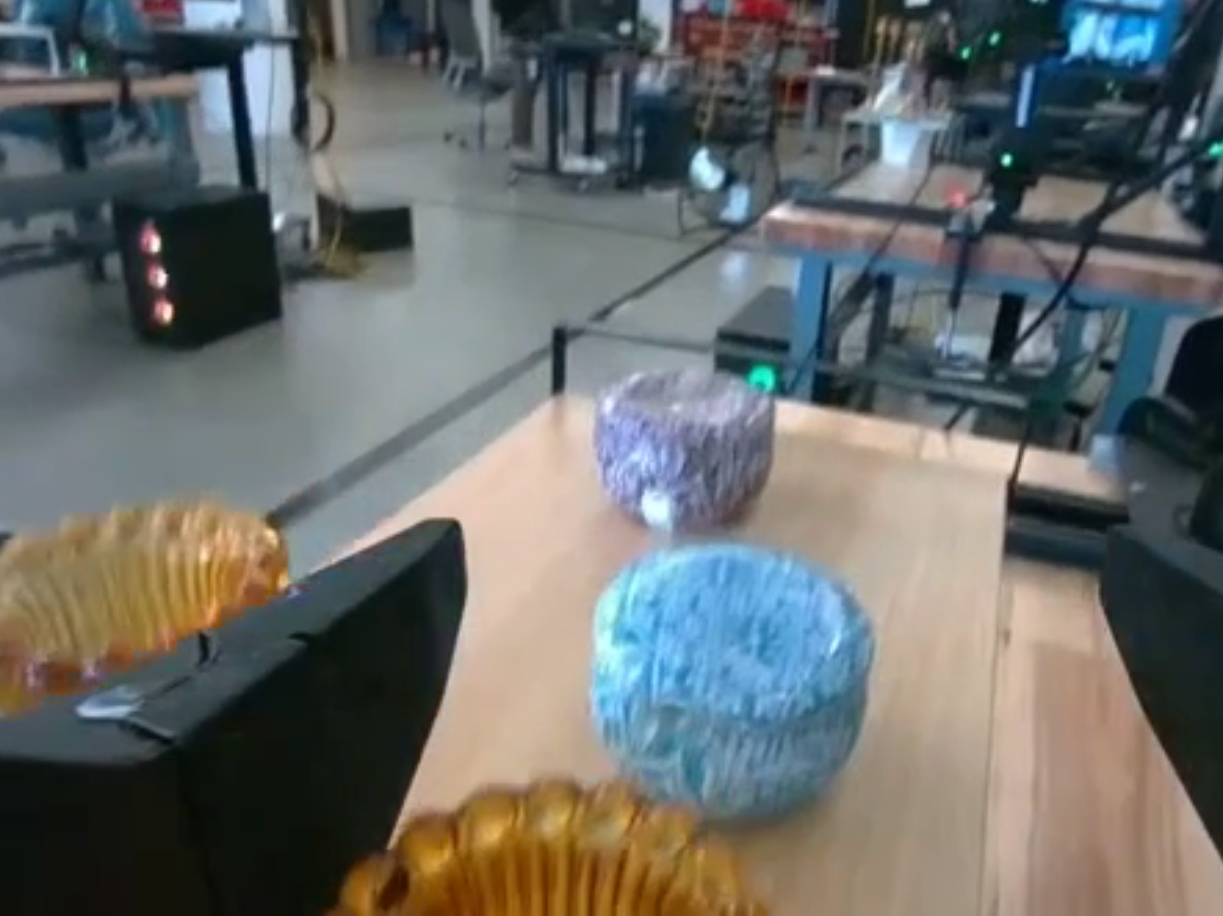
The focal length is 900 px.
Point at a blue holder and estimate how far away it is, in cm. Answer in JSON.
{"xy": [731, 673], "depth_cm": 18.3}
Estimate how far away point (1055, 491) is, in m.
0.649
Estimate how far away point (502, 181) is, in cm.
532.7
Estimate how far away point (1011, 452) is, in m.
0.725
